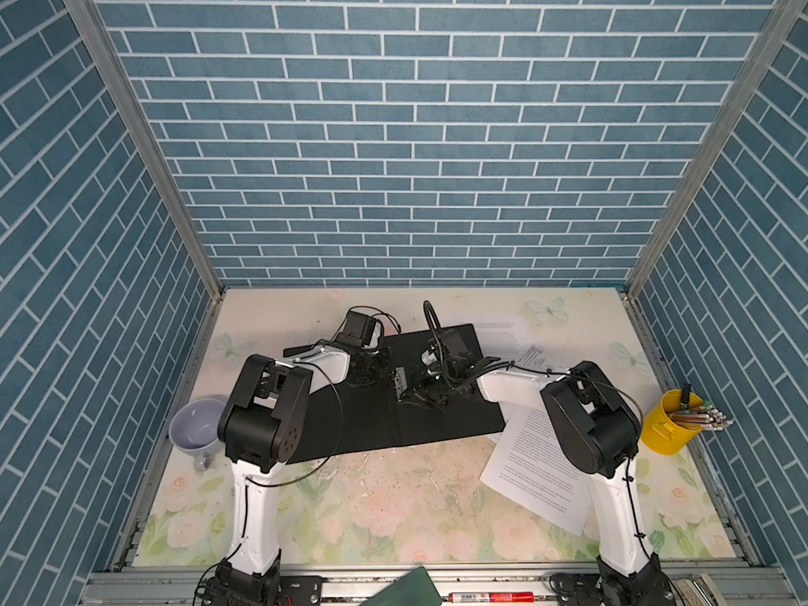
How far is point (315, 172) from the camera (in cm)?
100.5
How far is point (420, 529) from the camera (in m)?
0.83
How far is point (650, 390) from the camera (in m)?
1.05
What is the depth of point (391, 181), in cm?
102.1
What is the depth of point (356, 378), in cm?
91.9
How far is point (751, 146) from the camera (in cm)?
85.8
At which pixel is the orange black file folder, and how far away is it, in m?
(343, 414), 0.575 m
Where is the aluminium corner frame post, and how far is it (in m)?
(684, 215), 1.061 m
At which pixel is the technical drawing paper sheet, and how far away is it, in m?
(534, 356), 1.091 m
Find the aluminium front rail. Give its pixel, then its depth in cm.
(491, 593), 75.4 cm
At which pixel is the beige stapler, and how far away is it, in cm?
(704, 601), 72.9 cm
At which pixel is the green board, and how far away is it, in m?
(418, 589), 0.749 m
